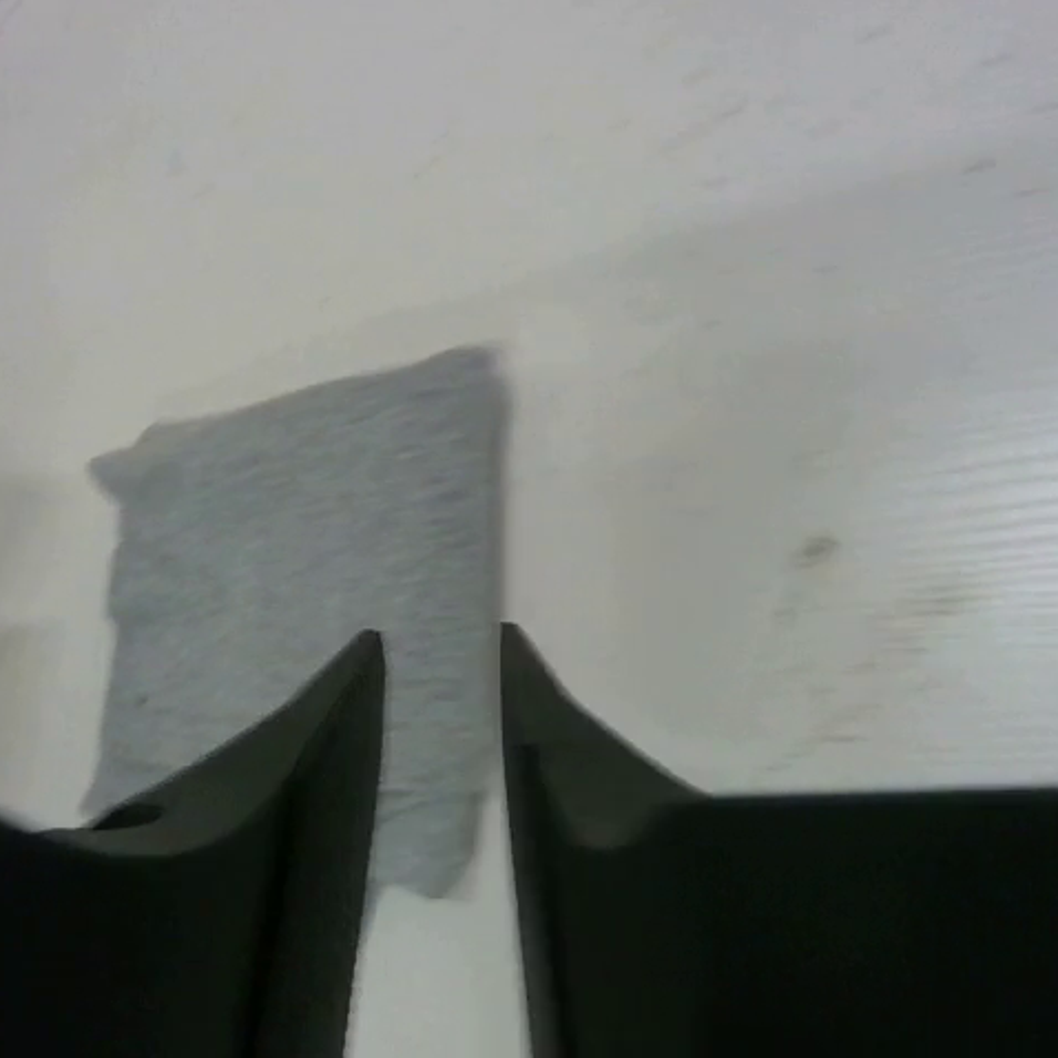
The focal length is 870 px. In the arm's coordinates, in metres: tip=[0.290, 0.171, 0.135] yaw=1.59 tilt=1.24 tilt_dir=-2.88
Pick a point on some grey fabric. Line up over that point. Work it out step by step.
Grey fabric: at (319, 514)
Where the gripper would land: (694, 699)
Gap right in the image ≈ -0.139 m
Gap up in the image ≈ 0.080 m
Image right, in the arm's axes = (cos(yaw), sin(yaw)) = (cos(1.59), sin(1.59)) = (-0.019, 1.000)
Image up, in the arm's axes = (-sin(yaw), cos(yaw)) = (-1.000, -0.019)
Move = gap right × image right + gap up × image up = -0.139 × (-0.019, 1.000) + 0.080 × (-1.000, -0.019) = (-0.077, -0.141) m
New position = tip + move = (0.290, 0.171) + (-0.077, -0.141) = (0.213, 0.030) m
Distance to move = √((-0.077)² + (-0.141)²) = 0.161 m
Lined up already (within 0.02 m)? 0.161 ≥ 0.02, so no
